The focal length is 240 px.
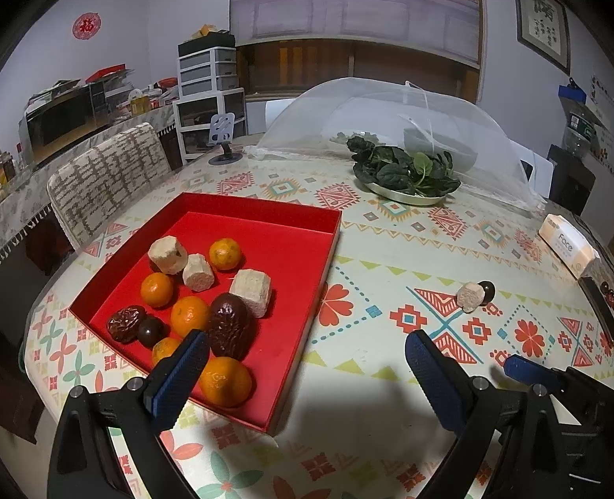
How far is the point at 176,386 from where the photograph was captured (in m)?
0.07

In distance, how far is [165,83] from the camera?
4.070 ft

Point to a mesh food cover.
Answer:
(387, 113)

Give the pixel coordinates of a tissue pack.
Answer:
(567,243)

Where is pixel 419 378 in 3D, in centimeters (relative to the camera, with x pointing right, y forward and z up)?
(5.1, 8.9, -5.7)

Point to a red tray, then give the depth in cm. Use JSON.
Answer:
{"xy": [297, 215], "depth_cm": 29.1}

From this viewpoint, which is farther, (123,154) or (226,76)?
(226,76)

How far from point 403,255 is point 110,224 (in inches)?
18.63

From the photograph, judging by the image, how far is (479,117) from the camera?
1.331 feet

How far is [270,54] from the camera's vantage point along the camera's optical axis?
4.114ft

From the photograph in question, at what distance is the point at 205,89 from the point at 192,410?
62.10 inches

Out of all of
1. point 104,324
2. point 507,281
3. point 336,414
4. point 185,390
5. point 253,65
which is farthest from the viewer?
point 253,65

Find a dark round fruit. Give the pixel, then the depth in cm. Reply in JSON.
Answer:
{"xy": [486, 292], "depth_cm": 19.8}

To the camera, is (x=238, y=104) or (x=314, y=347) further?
(x=238, y=104)

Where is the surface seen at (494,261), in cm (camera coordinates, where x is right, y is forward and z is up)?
(26.5, 26.7, -1.3)

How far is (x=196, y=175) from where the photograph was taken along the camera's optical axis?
1.492 ft

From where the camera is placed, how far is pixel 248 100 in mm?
1390

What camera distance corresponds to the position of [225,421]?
13.3cm

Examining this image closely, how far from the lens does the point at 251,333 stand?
0.620 feet

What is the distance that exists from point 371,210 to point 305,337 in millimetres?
232

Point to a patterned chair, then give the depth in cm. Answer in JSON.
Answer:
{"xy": [108, 180], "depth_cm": 45.6}

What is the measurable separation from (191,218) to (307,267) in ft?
0.63
